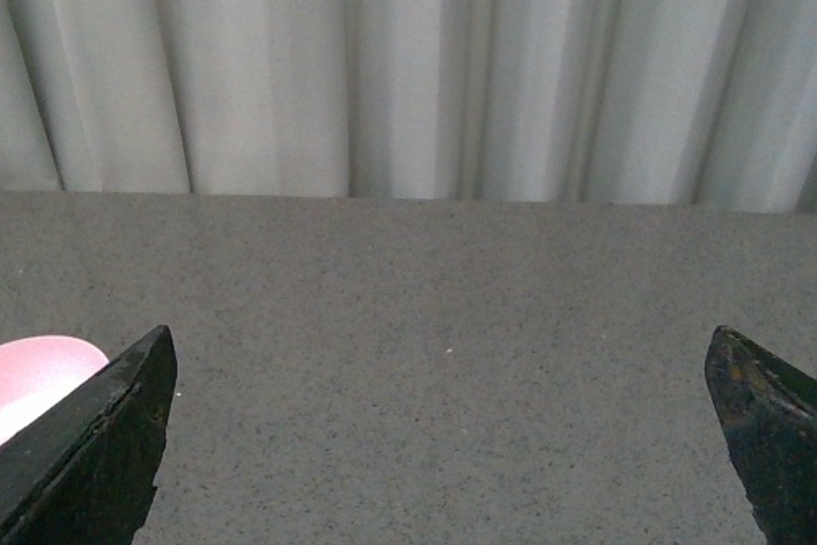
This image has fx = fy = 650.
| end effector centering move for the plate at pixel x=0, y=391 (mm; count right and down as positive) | (-266, 267) |
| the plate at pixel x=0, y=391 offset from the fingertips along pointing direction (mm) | 238 |
